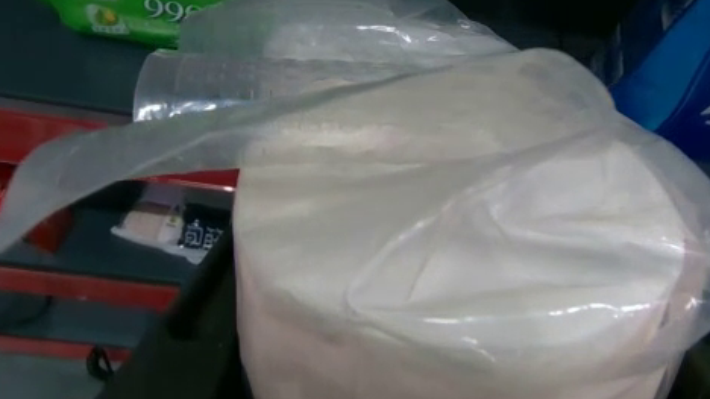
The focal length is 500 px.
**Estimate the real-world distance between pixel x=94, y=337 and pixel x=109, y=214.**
41.9 centimetres

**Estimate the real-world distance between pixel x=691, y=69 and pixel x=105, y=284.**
72.9 centimetres

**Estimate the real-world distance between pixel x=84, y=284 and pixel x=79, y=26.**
49.5 centimetres

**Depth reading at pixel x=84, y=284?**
73.3 centimetres

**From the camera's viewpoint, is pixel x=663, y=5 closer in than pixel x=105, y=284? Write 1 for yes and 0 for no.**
1

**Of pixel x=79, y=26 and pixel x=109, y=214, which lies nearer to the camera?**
pixel x=79, y=26

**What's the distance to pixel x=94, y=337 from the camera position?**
103.0 centimetres

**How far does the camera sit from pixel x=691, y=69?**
26.6 centimetres

